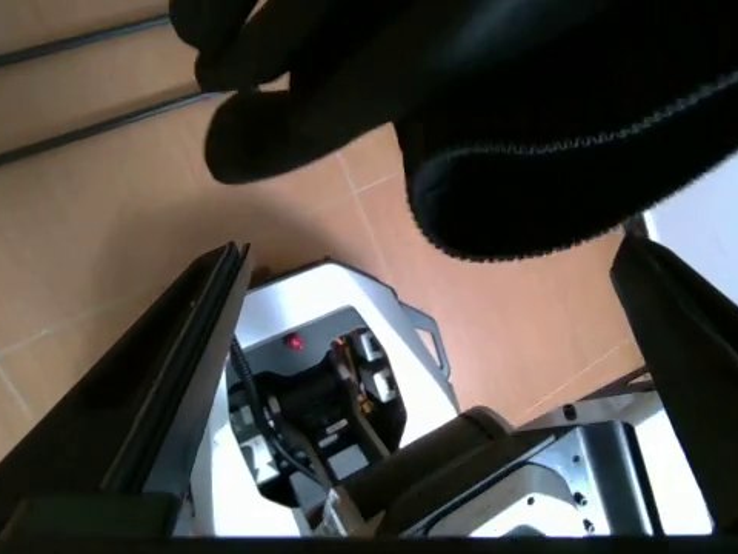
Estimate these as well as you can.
What is the distance between the camera and pixel (3,46)? Roughly is fine.
=> Around 1.0 meters.
What is the distance between the camera and pixel (534,302)? Roughly is fine.
=> Around 1.5 meters.
What is the distance between the camera and pixel (9,382)? Roughly is fine.
=> Around 1.0 meters.
What is the distance between the camera and pixel (357,163)? Roughly is fine.
=> Around 1.2 meters.
What is the distance between the camera and pixel (314,339)? Roughly is fine.
=> Around 1.0 meters.
What is the distance between the camera and pixel (445,311)? Roughly is fine.
=> Around 1.4 meters.
What's the depth of pixel (332,254) in this frame? Roughly is fine.
=> Depth: 1.2 meters.
